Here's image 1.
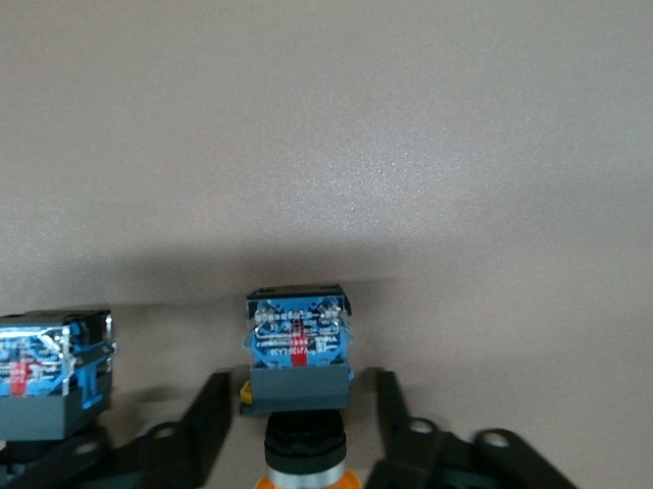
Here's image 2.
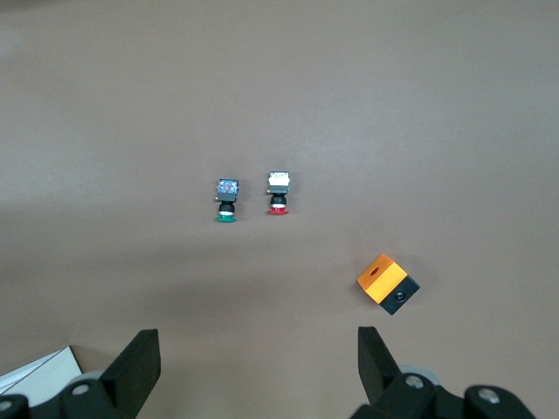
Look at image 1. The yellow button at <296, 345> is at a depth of 137 millimetres.
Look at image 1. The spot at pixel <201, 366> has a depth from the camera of 168 millimetres.
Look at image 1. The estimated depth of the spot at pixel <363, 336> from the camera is 169 millimetres.
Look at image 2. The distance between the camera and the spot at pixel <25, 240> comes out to 670 millimetres.
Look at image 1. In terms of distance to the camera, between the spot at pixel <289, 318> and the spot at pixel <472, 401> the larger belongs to the spot at pixel <472, 401>.
